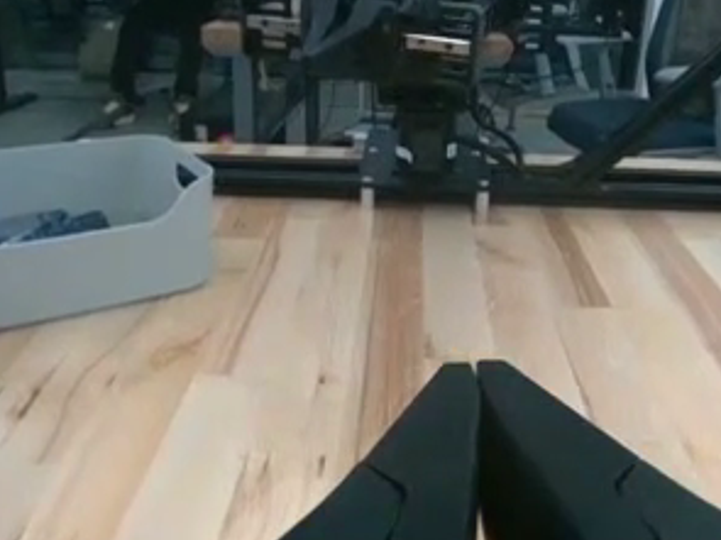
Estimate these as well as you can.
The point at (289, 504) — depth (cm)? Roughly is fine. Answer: 36 cm.
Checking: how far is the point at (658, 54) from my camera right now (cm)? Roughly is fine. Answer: 238 cm.
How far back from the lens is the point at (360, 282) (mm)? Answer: 582 mm.
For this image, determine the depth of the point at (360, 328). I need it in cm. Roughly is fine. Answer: 52 cm.
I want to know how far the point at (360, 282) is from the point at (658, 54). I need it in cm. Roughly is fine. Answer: 213 cm.
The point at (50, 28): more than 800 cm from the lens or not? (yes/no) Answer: No.
